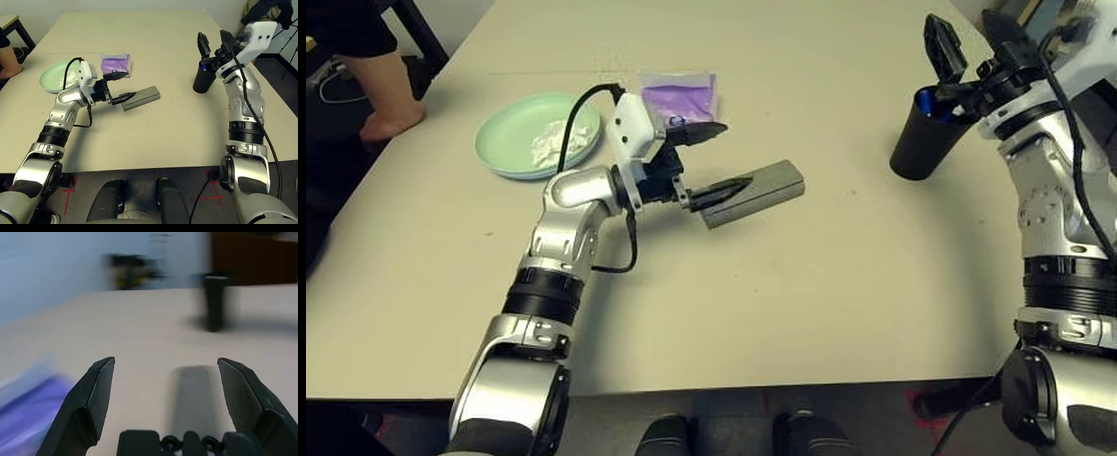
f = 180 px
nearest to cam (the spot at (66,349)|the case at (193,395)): the case at (193,395)
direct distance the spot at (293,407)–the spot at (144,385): 7.5 inches
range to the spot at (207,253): 73.8 inches
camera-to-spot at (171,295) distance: 27.0 inches
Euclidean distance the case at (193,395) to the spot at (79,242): 62.9 inches
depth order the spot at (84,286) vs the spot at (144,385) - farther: the spot at (84,286)
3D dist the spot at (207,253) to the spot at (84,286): 50.4 inches
